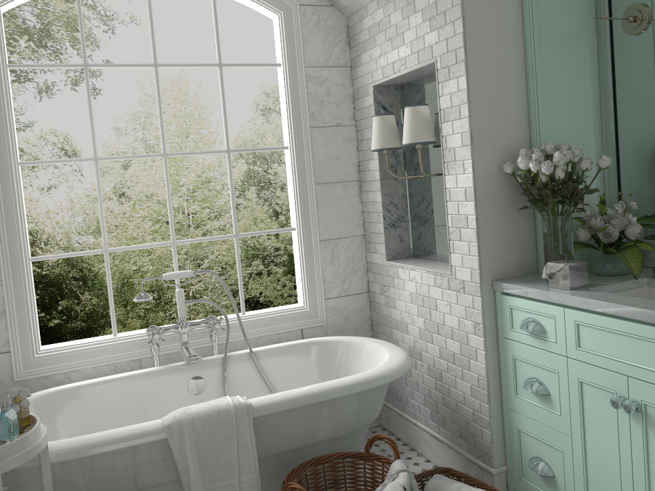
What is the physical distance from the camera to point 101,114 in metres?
8.03

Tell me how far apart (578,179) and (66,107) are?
709 centimetres

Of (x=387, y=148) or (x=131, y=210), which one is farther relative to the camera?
(x=131, y=210)

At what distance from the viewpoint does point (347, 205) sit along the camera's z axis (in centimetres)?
395

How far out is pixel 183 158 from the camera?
27.9ft

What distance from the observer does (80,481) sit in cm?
244

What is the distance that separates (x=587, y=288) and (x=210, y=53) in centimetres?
722

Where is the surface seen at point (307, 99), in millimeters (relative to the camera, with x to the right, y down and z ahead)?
(-129, -931, 3781)

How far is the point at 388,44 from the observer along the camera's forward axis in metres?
3.43

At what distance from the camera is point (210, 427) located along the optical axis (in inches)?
98.6

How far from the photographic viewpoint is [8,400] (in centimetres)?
212

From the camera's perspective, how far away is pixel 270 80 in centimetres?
893

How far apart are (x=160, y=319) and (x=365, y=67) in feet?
19.3

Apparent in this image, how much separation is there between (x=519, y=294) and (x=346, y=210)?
146 centimetres

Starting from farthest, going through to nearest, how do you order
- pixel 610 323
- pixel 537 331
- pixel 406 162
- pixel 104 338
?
pixel 406 162 → pixel 104 338 → pixel 537 331 → pixel 610 323

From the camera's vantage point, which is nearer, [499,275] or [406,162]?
[499,275]

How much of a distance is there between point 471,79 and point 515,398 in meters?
1.54

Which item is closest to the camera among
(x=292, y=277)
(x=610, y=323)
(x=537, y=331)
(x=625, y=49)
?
(x=610, y=323)

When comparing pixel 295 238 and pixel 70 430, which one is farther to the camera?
pixel 295 238

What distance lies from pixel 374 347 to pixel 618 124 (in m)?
1.73

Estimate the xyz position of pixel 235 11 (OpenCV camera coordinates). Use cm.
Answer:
(-135, -342, 865)

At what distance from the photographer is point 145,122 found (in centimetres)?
827

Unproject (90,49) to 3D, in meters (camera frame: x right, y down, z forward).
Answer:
(-3.18, -2.63, 7.92)
